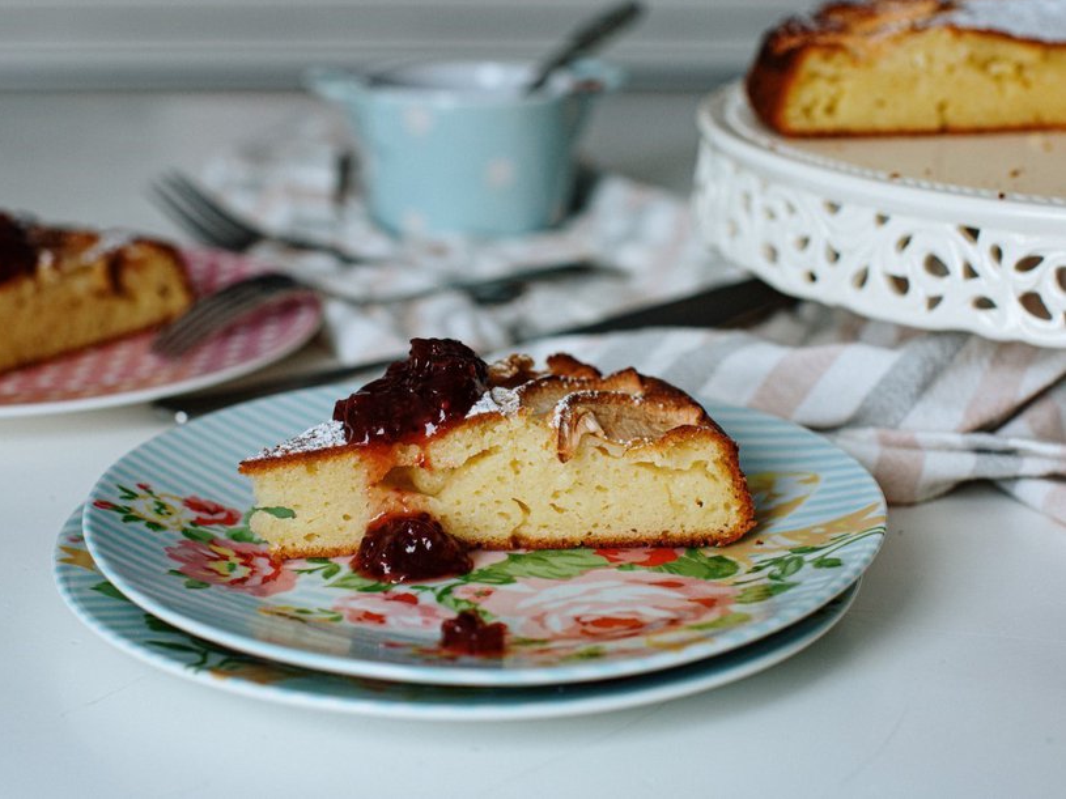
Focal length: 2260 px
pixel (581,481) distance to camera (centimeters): 58
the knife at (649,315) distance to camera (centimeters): 75
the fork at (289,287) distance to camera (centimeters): 77
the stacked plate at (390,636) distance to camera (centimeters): 54
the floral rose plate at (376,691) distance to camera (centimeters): 52
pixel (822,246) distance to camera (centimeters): 65
